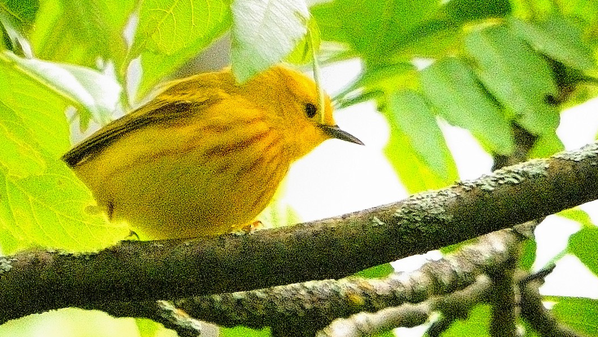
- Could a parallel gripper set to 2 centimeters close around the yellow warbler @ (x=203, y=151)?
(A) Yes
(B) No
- (B) No
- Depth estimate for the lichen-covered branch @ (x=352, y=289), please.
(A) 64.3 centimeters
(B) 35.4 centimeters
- (B) 35.4 centimeters
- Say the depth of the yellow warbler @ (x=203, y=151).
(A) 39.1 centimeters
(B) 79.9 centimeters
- (A) 39.1 centimeters
